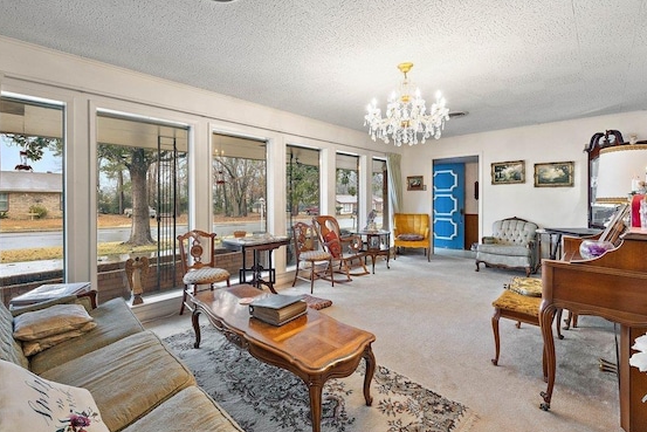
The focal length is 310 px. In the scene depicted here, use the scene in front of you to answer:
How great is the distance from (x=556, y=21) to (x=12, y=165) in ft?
15.0

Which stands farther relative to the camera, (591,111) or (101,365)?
(591,111)

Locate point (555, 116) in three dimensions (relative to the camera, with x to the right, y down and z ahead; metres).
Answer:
(3.69, -1.60, 5.14)

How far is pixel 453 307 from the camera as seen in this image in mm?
3738

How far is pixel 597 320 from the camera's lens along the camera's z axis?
133 inches

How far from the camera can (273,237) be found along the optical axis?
427 cm

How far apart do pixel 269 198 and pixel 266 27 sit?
2.68m

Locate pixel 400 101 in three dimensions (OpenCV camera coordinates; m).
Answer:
(0.79, -1.19, 3.25)

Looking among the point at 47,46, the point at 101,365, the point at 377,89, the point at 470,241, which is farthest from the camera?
the point at 470,241

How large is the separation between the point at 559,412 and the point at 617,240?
1201 mm

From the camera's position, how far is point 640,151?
89.1 inches

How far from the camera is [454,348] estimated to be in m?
2.73

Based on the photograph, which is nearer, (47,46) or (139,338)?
(139,338)

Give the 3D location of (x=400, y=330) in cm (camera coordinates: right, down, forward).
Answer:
(74, 111, 309)

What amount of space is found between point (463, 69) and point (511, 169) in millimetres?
3552

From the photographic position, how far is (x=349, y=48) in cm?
270

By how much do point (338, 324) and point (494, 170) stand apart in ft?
18.0

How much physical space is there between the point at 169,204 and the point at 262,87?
5.84 ft

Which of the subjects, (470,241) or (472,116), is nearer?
(472,116)

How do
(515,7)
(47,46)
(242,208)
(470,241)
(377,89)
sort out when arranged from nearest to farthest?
(515,7), (47,46), (377,89), (242,208), (470,241)

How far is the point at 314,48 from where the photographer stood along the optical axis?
2693 millimetres

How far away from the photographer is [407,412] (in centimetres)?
190

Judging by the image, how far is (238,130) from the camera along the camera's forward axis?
418 cm
